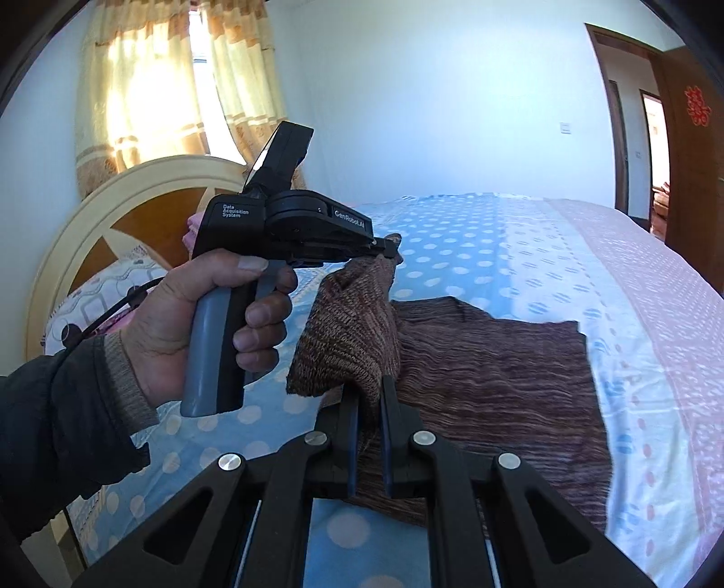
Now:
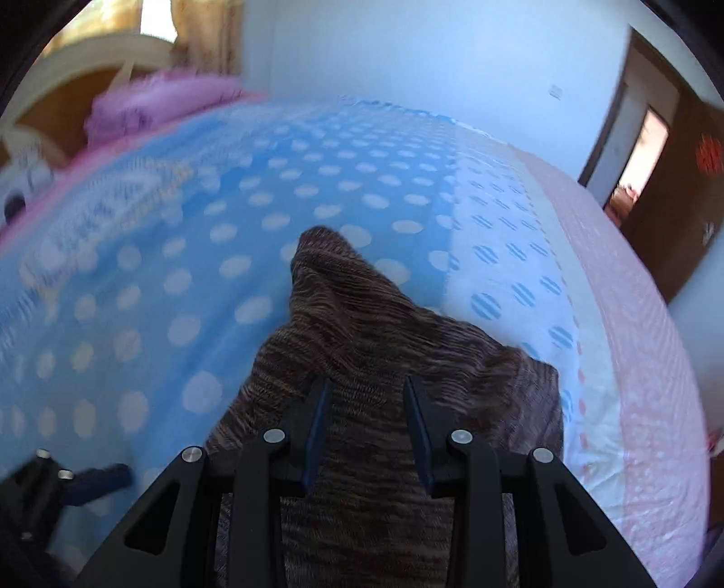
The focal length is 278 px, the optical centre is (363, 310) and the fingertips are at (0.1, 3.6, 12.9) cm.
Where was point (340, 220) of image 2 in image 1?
[443, 285]
